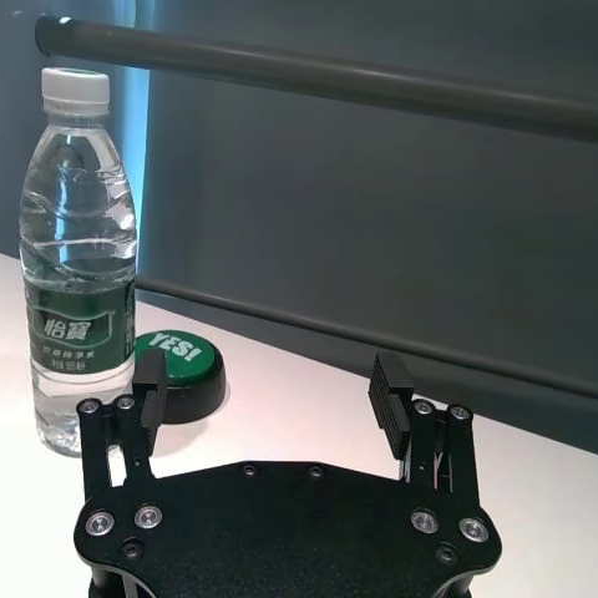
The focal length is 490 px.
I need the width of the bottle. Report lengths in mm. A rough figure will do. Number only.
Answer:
59
